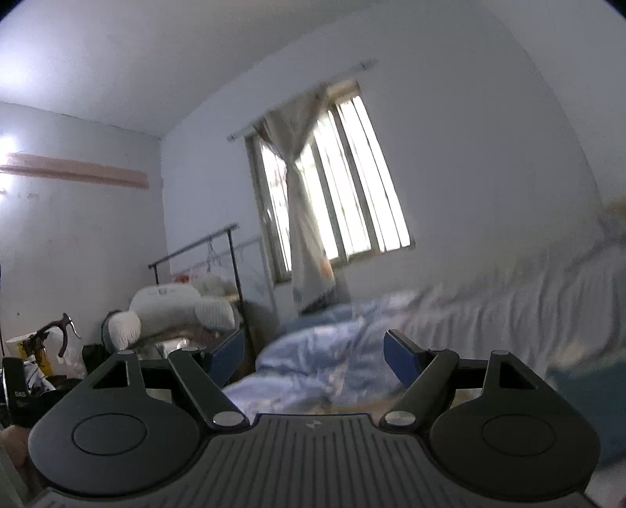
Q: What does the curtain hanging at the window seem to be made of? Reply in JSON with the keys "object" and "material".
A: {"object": "curtain", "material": "fabric"}
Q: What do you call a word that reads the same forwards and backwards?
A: It's called a palindrome.
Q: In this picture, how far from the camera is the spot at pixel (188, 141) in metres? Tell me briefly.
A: The spot at pixel (188, 141) sits 2.35m from the camera.
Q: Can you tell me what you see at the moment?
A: I see a white-walled bedroom with rumpled bedding, a bright barred window with a tied curtain, a clothes rail beside a pile of soft white things, and my dark gripper across the bottom of the view.
